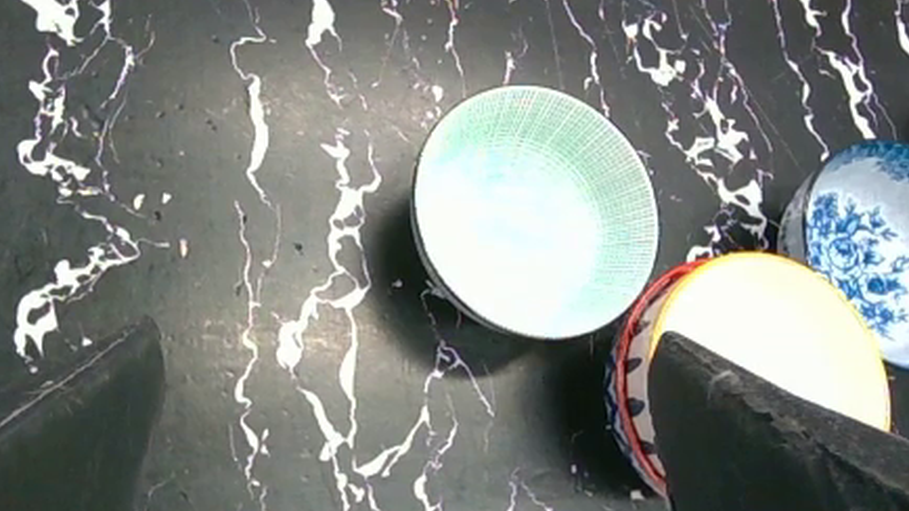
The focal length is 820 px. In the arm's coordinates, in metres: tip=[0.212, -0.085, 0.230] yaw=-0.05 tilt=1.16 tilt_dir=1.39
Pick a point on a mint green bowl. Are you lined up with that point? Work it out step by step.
Mint green bowl: at (537, 223)
Spot straight below the gripper: (269, 415)
Offset right in the picture ≈ 0.115 m
Offset up in the picture ≈ 0.086 m
Picture right, in the arm's axes = (cos(yaw), sin(yaw)) = (cos(-0.05), sin(-0.05)) = (0.999, -0.050)
Picture up, in the arm's axes = (-sin(yaw), cos(yaw)) = (0.050, 0.999)
Move = offset right * picture right + offset up * picture up = 0.115 * (0.999, -0.050) + 0.086 * (0.050, 0.999) = (0.119, 0.080) m
New position = tip + move = (0.212, -0.085) + (0.119, 0.080) = (0.331, -0.005) m
Length of the move = sqrt(0.119^2 + 0.080^2) = 0.143 m
Lined up (within 0.02 m)? 0.143 >= 0.02, so no
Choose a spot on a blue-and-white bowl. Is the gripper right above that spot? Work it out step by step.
Blue-and-white bowl: at (884, 223)
Spot straight below the gripper: (269, 415)
Offset right in the picture ≈ 0.322 m
Offset up in the picture ≈ 0.104 m
Picture right, in the arm's axes = (cos(yaw), sin(yaw)) = (cos(-0.05), sin(-0.05)) = (0.999, -0.050)
Picture up, in the arm's axes = (-sin(yaw), cos(yaw)) = (0.050, 0.999)
Move = offset right * picture right + offset up * picture up = 0.322 * (0.999, -0.050) + 0.104 * (0.050, 0.999) = (0.327, 0.088) m
New position = tip + move = (0.212, -0.085) + (0.327, 0.088) = (0.539, 0.003) m
Length of the move = sqrt(0.327^2 + 0.088^2) = 0.339 m
Lined up (within 0.02 m)? 0.339 >= 0.02, so no
